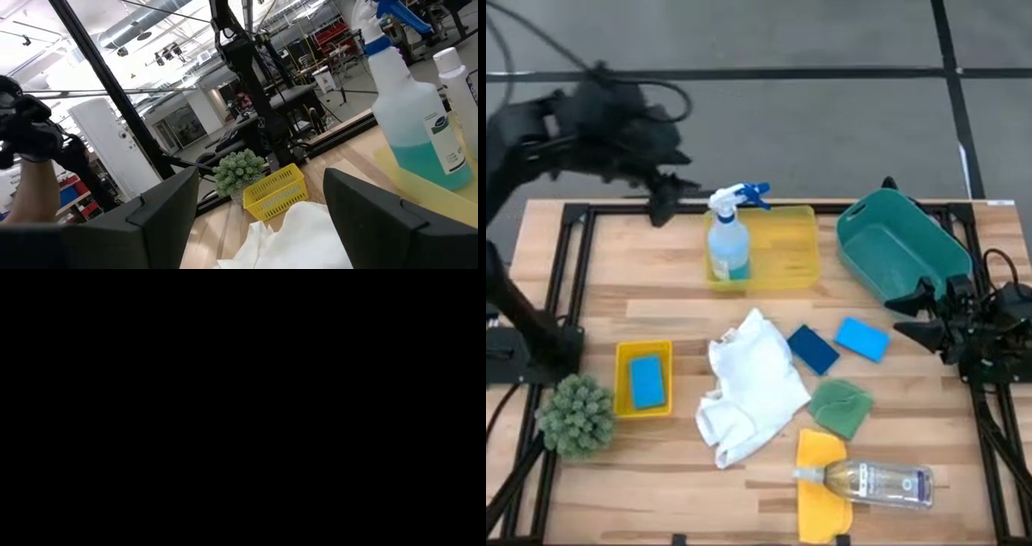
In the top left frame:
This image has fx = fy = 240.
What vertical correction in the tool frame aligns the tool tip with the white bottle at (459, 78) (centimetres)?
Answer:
up: 1.2
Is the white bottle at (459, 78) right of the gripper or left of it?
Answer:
right
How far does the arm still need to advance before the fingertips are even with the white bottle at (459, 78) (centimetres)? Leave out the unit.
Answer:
26.2
